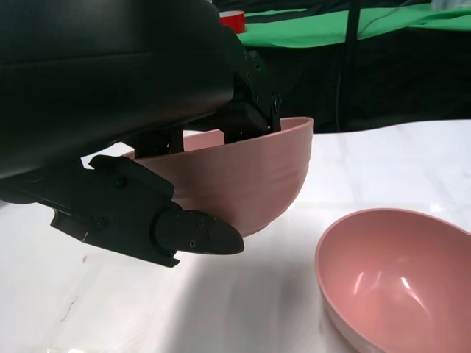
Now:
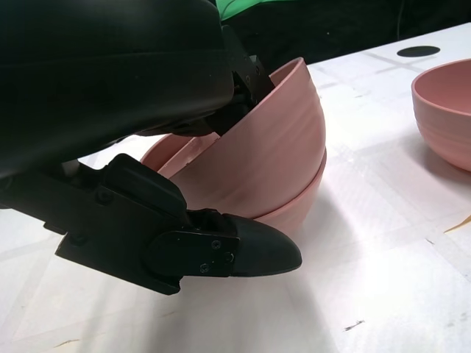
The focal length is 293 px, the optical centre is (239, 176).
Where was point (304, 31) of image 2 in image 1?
[445, 67]
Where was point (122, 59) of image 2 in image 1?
on the gripper
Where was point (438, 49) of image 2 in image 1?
out of view
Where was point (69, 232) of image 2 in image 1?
on the gripper
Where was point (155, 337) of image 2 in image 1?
out of view
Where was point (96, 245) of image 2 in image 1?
on the gripper
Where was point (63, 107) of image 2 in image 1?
on the gripper
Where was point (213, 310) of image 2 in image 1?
out of view
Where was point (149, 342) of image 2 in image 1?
out of view
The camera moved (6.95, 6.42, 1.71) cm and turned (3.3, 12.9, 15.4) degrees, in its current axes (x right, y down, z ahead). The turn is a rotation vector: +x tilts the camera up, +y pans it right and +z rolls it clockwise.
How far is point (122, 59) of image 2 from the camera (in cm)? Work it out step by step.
Match in image 1: it moves with the camera, so can't triangulate
Depth by eye ≈ 6.2 cm
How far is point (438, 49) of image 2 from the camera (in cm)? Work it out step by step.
Match in image 1: out of view, so can't triangulate
Depth by eye ≈ 45.2 cm
